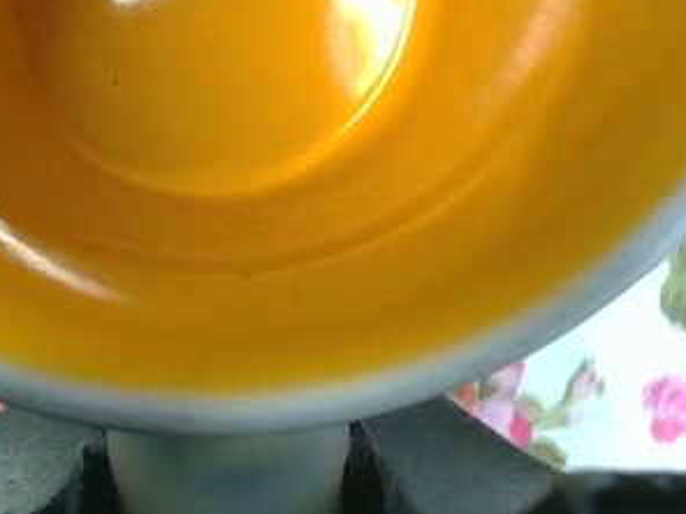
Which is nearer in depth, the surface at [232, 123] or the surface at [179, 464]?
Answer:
The surface at [179, 464]
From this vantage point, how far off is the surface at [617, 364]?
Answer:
204mm
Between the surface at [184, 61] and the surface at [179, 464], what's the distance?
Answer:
63mm
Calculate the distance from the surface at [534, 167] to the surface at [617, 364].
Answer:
123mm
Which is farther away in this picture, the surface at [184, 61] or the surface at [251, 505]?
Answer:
The surface at [184, 61]
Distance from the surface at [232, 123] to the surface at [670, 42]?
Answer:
65mm
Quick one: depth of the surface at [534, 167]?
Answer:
90mm
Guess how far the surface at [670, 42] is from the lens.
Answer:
81mm
